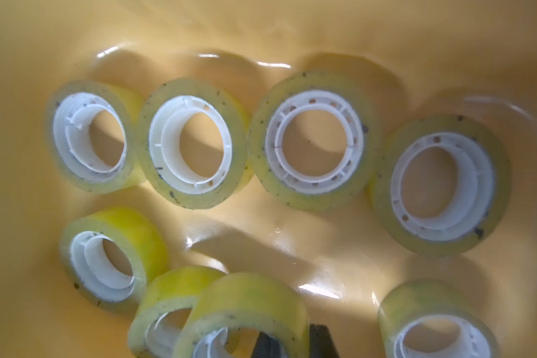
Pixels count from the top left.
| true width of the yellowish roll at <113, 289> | 44 mm |
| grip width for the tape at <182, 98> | 44 mm |
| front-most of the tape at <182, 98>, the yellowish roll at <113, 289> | the tape |
